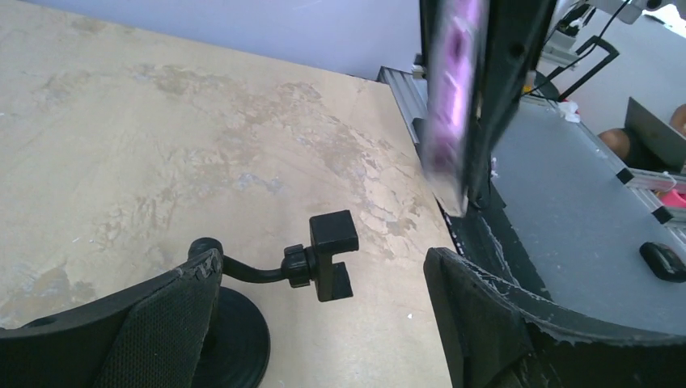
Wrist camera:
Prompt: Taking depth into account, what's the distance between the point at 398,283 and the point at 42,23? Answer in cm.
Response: Straight line: 65.8 cm.

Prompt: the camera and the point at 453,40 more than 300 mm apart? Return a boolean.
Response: False

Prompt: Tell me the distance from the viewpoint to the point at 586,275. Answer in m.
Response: 0.508 m from the camera.

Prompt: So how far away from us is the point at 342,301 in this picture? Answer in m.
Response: Approximately 0.367 m.

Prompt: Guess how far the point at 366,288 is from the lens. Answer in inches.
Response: Somewhere near 15.3 in.

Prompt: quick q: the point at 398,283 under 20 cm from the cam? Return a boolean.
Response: False

